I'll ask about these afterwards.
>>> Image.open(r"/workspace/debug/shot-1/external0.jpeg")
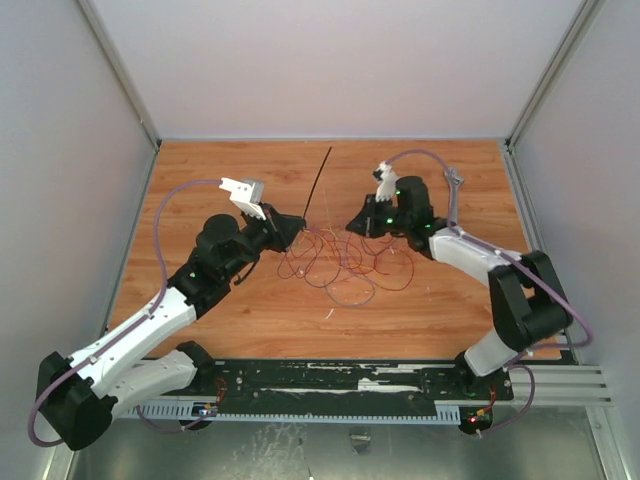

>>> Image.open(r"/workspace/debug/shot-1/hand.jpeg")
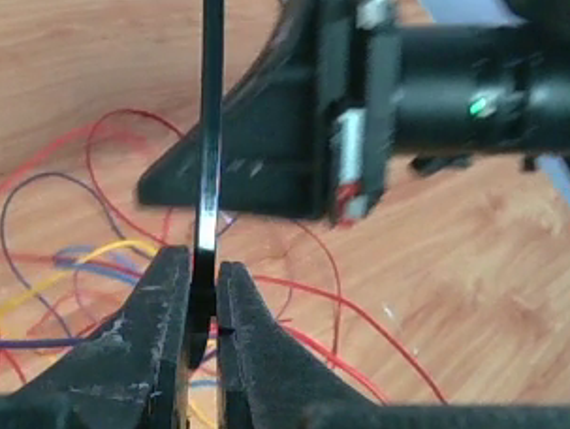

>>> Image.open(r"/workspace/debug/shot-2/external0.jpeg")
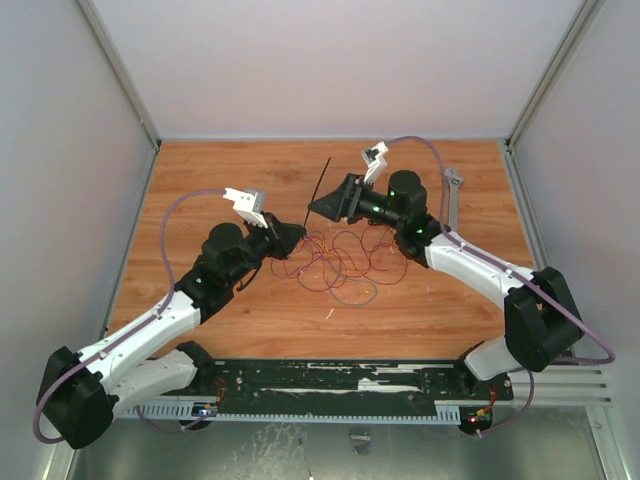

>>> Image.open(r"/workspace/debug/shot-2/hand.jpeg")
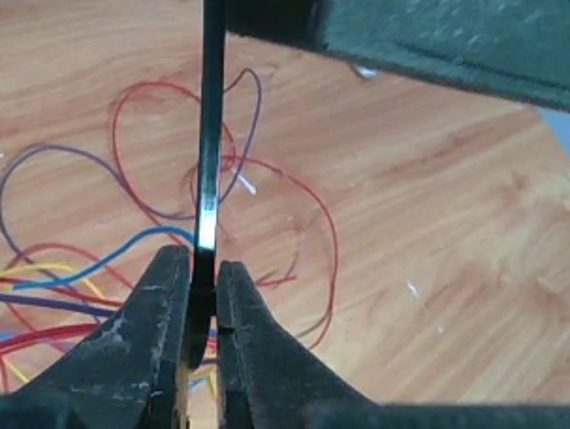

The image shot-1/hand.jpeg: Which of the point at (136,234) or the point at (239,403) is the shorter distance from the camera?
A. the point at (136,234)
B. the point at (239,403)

B. the point at (239,403)

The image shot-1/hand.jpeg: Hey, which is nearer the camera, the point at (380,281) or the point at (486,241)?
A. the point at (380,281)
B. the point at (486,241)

A. the point at (380,281)

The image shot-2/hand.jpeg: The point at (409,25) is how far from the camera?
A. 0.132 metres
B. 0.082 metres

A. 0.132 metres

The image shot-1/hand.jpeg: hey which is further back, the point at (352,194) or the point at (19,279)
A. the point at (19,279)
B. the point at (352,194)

A. the point at (19,279)

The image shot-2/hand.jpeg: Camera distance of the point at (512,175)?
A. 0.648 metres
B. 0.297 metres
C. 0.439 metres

A. 0.648 metres

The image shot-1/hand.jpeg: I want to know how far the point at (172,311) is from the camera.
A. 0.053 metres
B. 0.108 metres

B. 0.108 metres

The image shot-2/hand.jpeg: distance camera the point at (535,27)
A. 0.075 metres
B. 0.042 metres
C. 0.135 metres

C. 0.135 metres

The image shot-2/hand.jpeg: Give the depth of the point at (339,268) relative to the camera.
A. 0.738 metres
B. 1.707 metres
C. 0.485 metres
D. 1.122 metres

C. 0.485 metres

